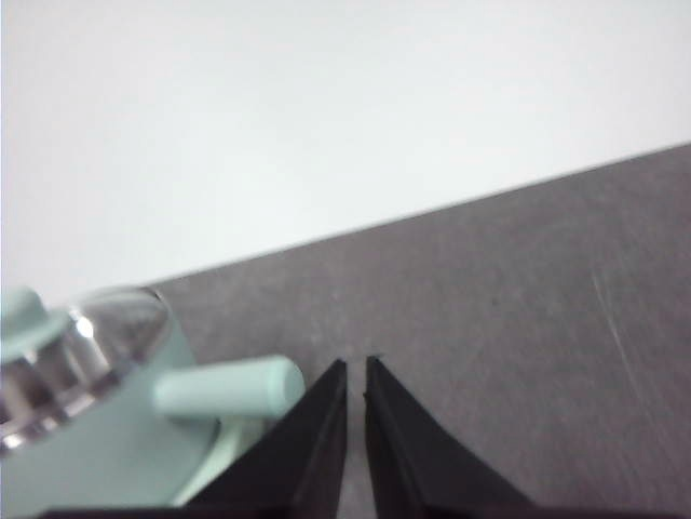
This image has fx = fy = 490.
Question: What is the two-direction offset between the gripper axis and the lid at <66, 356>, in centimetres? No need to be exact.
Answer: 18 centimetres to the left / 9 centimetres down

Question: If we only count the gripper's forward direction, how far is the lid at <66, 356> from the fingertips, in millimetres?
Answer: 156 millimetres

